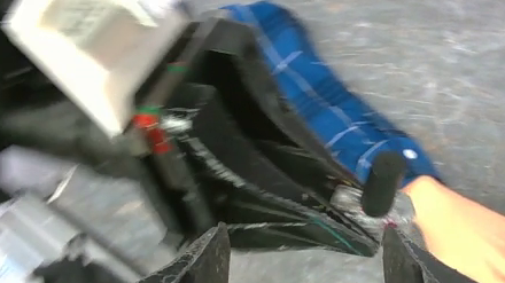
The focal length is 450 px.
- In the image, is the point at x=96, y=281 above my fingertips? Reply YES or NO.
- NO
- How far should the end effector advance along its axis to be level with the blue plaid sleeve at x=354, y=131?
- 0.285 m
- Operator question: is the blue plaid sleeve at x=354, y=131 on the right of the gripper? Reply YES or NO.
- YES
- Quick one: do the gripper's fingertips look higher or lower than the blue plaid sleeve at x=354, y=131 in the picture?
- lower
